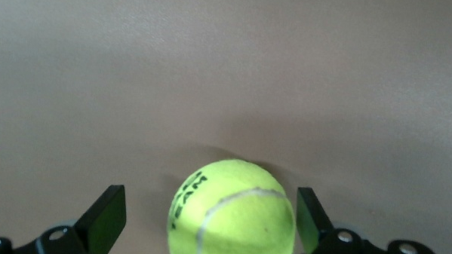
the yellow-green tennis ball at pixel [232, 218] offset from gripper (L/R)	Right: 1.0 cm.
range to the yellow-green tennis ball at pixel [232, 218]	13.2 cm.
